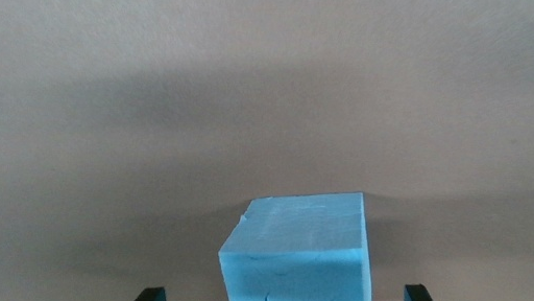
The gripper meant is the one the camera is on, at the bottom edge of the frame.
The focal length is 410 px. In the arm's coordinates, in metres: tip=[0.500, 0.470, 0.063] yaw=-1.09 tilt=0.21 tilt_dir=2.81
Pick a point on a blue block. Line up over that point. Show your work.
Blue block: at (293, 257)
Spot straight below the gripper: (286, 297)
Offset right in the image ~ 0.004 m
Offset up in the image ~ 0.021 m
Image right, in the arm's axes = (cos(yaw), sin(yaw)) = (cos(-1.09), sin(-1.09)) = (0.462, -0.887)
Image up, in the arm's axes = (-sin(yaw), cos(yaw)) = (0.887, 0.462)
Move = offset right * image right + offset up * image up = 0.004 * (0.462, -0.887) + 0.021 * (0.887, 0.462) = (0.020, 0.006) m
Target = tip + move = (0.500, 0.470) + (0.020, 0.006) = (0.520, 0.476) m
Distance to move = sqrt(0.020**2 + 0.006**2) = 0.021 m
Lined up before moving (within 0.02 m)? 0.021 >= 0.02, so no
